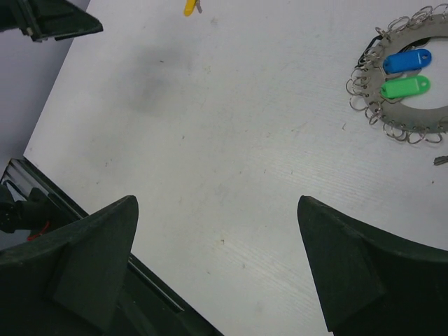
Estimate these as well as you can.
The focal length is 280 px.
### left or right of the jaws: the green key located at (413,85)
right

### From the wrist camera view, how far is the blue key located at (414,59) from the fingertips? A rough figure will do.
314mm

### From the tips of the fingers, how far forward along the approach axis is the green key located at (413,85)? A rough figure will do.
190mm

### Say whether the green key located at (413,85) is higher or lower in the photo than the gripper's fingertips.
higher

